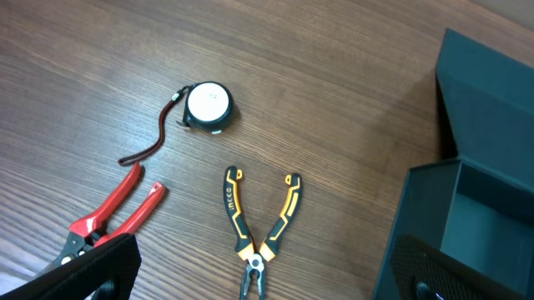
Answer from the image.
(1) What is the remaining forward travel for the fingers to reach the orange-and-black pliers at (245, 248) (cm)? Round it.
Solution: approx. 14 cm
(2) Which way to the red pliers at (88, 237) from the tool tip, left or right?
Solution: left
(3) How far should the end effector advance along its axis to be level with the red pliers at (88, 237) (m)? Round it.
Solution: approx. 0.14 m
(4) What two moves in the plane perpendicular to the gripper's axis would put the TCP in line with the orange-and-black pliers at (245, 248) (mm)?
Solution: left by 23 mm, then down by 150 mm
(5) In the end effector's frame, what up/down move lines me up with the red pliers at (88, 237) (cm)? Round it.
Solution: down by 13 cm
